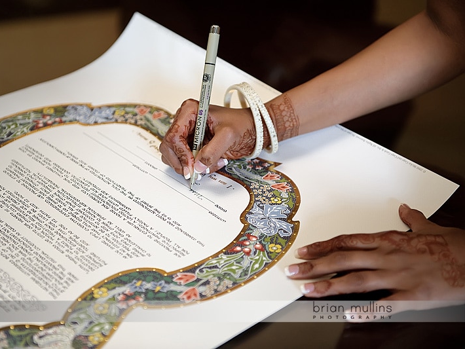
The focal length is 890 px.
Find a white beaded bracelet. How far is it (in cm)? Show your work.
Pixel: (257, 114)
Edge pixels: (238, 84), (273, 152)
Apparent span = sqrt((273 - 238)^2 + (152 - 84)^2) = 76 px
Actual span: about 6.7 cm
Distance = focal length * actual span / apparent span = 890 * 6.7 / 76 = 78.5 cm
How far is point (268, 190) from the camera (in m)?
0.746
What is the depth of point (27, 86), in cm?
87.2
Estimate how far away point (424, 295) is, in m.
0.638
